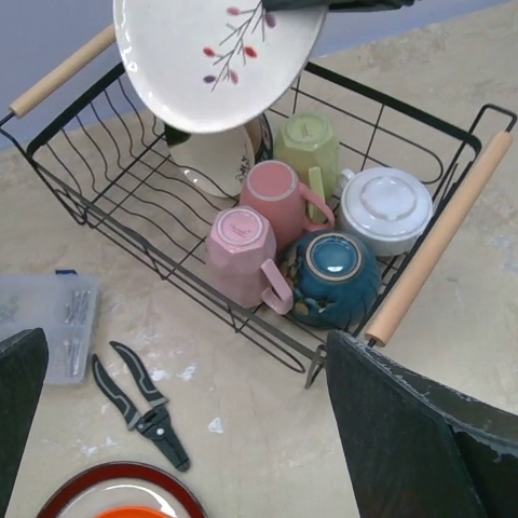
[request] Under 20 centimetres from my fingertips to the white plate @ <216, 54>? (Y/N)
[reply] N
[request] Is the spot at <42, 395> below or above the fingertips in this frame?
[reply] below
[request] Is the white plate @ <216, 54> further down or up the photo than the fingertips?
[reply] up
